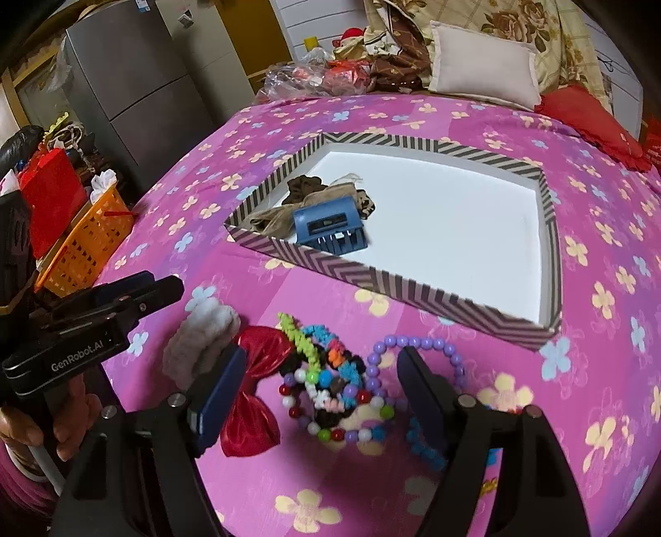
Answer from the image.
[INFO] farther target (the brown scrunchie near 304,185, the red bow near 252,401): The brown scrunchie.
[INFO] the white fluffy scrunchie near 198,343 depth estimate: 18 centimetres.
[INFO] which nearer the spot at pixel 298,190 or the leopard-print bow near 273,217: The leopard-print bow near 273,217.
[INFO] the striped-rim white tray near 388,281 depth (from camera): 18 centimetres.
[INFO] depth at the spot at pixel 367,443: 14 centimetres.
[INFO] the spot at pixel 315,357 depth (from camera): 17 centimetres.
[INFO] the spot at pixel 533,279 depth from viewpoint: 17 centimetres.
